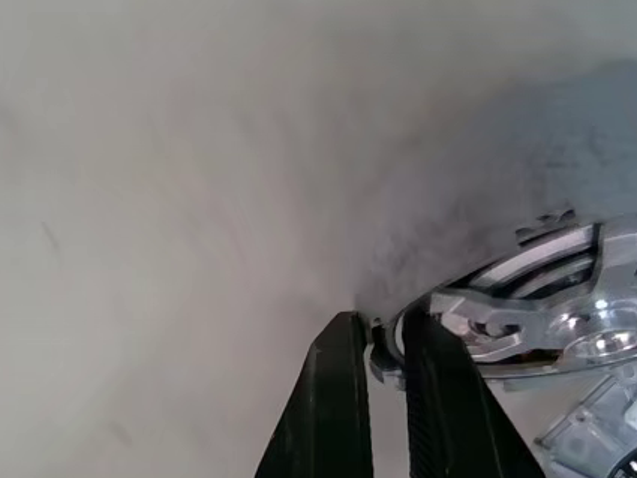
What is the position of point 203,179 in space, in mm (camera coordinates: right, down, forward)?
(-25, -13, 131)

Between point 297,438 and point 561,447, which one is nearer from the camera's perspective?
point 297,438

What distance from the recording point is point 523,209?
0.253 ft

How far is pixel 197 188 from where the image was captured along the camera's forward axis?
132mm

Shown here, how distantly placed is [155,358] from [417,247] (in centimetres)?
8.4

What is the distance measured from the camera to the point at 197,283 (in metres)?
0.140

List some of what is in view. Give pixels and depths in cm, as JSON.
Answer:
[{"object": "spoked rotor", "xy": [624, 298], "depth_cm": 9.5}]

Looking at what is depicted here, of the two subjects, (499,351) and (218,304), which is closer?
(499,351)

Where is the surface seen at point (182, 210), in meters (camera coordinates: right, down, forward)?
(-0.031, -0.006, 0.133)

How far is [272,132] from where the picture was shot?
0.420 ft

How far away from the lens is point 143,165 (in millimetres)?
128

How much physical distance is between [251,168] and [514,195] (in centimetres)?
6.7

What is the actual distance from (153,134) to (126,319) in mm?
45

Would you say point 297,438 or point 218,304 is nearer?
point 297,438

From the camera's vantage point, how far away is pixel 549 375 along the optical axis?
0.118 m

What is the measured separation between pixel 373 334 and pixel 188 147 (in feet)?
0.208

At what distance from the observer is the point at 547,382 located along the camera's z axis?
0.121 metres

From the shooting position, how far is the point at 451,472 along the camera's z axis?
0.215 feet
